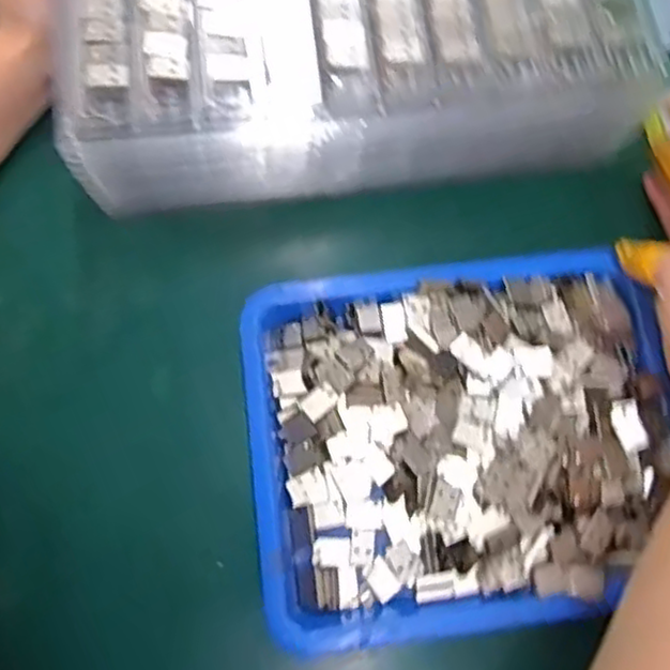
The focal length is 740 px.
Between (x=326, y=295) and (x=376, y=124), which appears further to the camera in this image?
(x=326, y=295)

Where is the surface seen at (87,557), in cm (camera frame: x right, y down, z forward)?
(-12.0, 10.6, 37.9)

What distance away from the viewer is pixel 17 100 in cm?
39.3

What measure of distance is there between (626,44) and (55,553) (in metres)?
0.38

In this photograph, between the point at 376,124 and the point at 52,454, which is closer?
the point at 376,124

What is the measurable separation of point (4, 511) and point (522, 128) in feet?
1.06

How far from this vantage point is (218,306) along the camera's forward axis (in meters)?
0.41

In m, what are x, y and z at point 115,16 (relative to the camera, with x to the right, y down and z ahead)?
(-0.106, -0.154, 0.346)

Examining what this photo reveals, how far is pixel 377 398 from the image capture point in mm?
379

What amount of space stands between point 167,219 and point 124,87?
8.7 centimetres

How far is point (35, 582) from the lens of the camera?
0.38m

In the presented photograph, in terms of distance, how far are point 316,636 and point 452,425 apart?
11.4cm

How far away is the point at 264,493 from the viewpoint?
36.8 centimetres

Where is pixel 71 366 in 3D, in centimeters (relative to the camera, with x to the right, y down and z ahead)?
(-13.8, 1.5, 39.9)

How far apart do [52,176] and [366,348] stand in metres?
0.20

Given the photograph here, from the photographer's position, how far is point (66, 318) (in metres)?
0.40

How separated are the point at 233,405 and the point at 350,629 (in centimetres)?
12.2

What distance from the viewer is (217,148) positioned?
35.8 cm

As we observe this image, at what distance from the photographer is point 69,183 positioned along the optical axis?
1.367 ft

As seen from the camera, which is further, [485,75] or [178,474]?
[178,474]

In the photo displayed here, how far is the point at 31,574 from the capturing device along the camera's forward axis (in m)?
0.38
